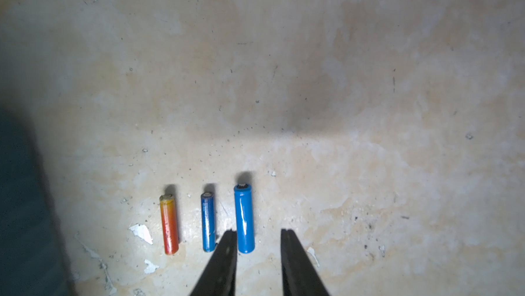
Does reaching the orange-yellow battery seen at (x=167, y=198) mean moving the hand left or right?
(1) right
(2) left
2
Compute the distance between the fingertips and the bright blue battery seen at (x=243, y=198).
(1) 1.9 centimetres
(2) 5.2 centimetres
(3) 8.8 centimetres
(4) 3.1 centimetres
2
how far do I still have to push forward to be even with the orange-yellow battery seen at (x=167, y=198)
(1) 9.6 centimetres
(2) 2.4 centimetres
(3) 19.4 centimetres
(4) 4.8 centimetres
4
